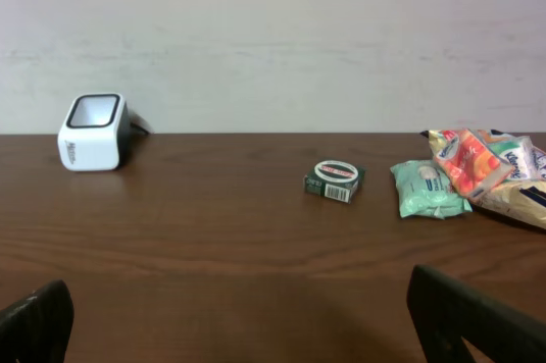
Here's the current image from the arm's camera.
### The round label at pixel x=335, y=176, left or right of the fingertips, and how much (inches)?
Best guess: 5.3 in to the right.

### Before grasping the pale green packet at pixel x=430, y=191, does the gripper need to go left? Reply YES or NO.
NO.

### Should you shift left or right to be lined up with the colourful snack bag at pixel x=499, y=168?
I'd say right.

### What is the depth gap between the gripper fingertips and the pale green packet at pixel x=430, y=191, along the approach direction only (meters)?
Around 0.274 m forward.

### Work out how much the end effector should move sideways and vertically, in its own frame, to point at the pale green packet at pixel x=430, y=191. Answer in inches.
To center the pale green packet at pixel x=430, y=191 on the tool axis, the gripper moves 9.0 in to the right and 3.8 in down.

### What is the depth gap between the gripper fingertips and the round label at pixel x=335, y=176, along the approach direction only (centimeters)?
Looks like 32.5 cm.

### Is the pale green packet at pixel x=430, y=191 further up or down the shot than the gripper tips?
In the shot, the pale green packet at pixel x=430, y=191 appears further up.

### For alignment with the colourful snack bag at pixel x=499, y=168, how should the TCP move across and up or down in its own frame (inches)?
Move the gripper 11.1 in to the right and 2.3 in down.

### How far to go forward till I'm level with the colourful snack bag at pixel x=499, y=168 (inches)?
9.9 in in the pointing direction.

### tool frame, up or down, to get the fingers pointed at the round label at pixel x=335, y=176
In the tool frame, pointing straight at the round label at pixel x=335, y=176 requires the gripper to move down.

